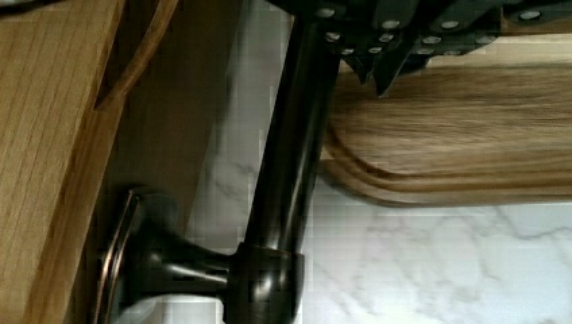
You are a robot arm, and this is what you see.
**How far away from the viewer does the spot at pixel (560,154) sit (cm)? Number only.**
21.6

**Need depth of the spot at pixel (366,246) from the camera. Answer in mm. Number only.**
224

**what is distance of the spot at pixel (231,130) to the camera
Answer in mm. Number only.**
243

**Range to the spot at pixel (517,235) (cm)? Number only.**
22.2

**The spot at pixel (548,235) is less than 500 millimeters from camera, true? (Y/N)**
Y

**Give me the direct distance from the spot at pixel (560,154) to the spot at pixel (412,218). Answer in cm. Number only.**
8.2

